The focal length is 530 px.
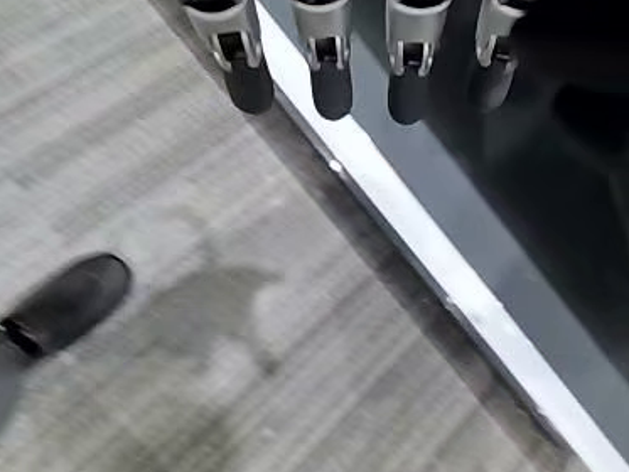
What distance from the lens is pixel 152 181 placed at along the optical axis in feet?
2.055

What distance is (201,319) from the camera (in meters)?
0.614

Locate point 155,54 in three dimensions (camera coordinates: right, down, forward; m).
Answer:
(-0.178, -0.211, 0.651)

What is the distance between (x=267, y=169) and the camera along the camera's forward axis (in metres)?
0.660

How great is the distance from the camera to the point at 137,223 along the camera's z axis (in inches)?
24.25

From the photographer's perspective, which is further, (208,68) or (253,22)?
(208,68)

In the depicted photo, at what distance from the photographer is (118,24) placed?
648 millimetres

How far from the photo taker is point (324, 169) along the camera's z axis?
26.69 inches

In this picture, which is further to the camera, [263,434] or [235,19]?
[263,434]

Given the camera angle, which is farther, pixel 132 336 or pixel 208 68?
pixel 208 68

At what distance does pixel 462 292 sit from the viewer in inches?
20.53

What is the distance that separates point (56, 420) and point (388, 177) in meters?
0.400

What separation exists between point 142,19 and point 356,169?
33.0 centimetres

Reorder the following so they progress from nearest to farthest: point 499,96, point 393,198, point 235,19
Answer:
point 235,19 → point 499,96 → point 393,198

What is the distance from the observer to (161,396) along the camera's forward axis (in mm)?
592

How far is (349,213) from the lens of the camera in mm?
676

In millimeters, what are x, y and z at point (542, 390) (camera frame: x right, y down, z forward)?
(237, 162, 524)

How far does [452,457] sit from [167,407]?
1.139 feet

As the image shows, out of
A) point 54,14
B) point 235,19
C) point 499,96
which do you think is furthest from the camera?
point 54,14

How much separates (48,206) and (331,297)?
12.33 inches

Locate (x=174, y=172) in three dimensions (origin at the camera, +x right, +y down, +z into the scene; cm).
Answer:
(-15.4, -7.3, 63.3)

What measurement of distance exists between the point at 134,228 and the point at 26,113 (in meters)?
0.158

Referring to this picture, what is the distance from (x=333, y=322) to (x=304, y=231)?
117 mm
